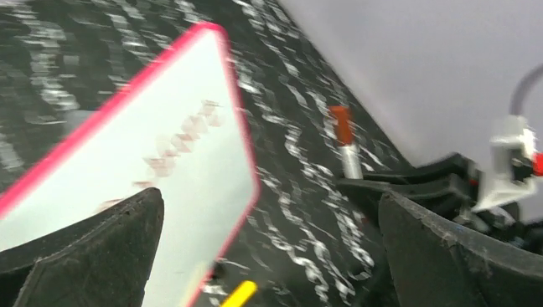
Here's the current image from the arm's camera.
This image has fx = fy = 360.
Question: how far away is the whiteboard @ (136, 163) from the camera in this shot
I need it in cm. Format: JSON
Answer: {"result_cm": 32.1}

Question: Tell me the distance from the viewpoint to the screwdriver @ (232, 304). I need it in cm. Format: JSON
Answer: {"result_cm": 50.2}

Question: I need to know if the spot at (71, 33) is closer than 20 cm to the camera. Format: JSON
Answer: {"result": false}

Question: Give the depth of the spot at (458, 0) relative to the camera. I need it in cm. Format: JSON
Answer: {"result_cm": 62.7}

Question: So how far is the screwdriver @ (232, 304) from the whiteboard @ (136, 163), in cm? Format: JSON
Answer: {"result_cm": 27.9}

Question: Depth estimate for the spot at (255, 48), please. I need it in cm. Format: JSON
Answer: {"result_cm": 75.2}

Question: Could you check which is nearer to the camera, the spot at (79, 287) or the spot at (43, 169)? Format: JSON
Answer: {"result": "spot at (79, 287)"}

